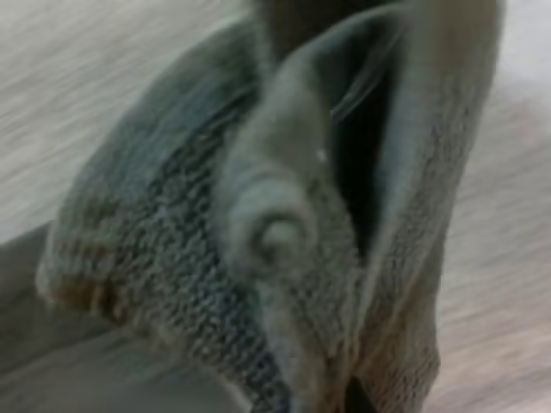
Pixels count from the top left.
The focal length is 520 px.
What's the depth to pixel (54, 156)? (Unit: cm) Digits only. 18.2
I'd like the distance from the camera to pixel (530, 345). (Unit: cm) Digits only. 22.4
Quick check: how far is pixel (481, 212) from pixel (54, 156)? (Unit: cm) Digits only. 16.0
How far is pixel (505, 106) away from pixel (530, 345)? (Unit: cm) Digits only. 10.1
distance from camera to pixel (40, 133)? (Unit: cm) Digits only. 18.0
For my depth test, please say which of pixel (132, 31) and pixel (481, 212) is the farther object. pixel (481, 212)
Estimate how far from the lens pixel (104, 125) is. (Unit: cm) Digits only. 18.1
